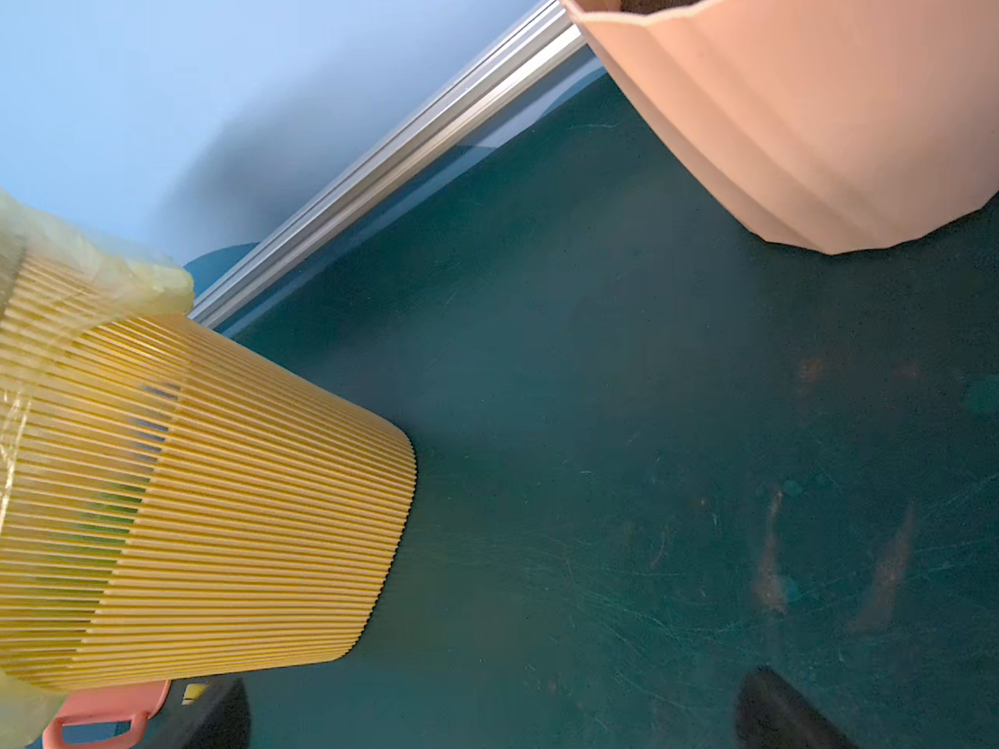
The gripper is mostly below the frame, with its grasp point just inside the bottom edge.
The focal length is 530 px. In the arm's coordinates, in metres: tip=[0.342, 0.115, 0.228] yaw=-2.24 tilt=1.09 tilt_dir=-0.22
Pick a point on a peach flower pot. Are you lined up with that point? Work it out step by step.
Peach flower pot: pixel (855, 100)
Going straight down, the gripper lands at: (769, 687)
Gap right in the image ≈ 0.094 m
Gap up in the image ≈ 0.165 m
Image right, in the arm's axes = (cos(yaw), sin(yaw)) = (cos(-2.24), sin(-2.24)) = (-0.620, -0.784)
Image up, in the arm's axes = (-sin(yaw), cos(yaw)) = (0.784, -0.620)
Move = gap right * image right + gap up * image up = 0.094 * (-0.620, -0.784) + 0.165 * (0.784, -0.620) = (0.071, -0.176) m
New position = tip + move = (0.342, 0.115) + (0.071, -0.176) = (0.413, -0.061) m
Distance to move = sqrt(0.071^2 + (-0.176)^2) = 0.190 m
Lined up (within 0.02 m)? 0.190 >= 0.02, so no
